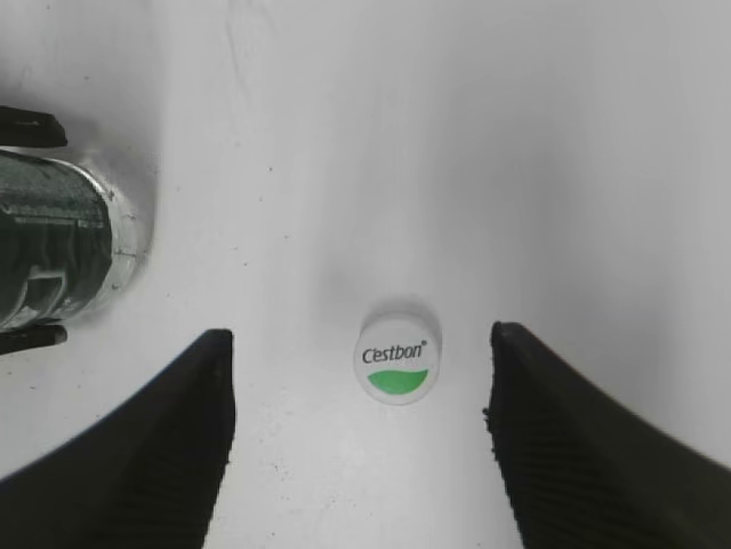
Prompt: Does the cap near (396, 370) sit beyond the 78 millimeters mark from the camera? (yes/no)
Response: Yes.

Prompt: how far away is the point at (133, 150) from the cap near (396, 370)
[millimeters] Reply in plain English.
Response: Looks like 132 millimeters.

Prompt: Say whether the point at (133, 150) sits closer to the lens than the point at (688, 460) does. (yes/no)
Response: No.

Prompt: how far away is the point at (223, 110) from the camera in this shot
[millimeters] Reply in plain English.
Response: Close to 216 millimeters.

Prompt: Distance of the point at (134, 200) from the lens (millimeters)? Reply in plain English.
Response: Somewhere near 212 millimeters.

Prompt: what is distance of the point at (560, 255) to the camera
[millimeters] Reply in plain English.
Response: 201 millimeters, roughly.

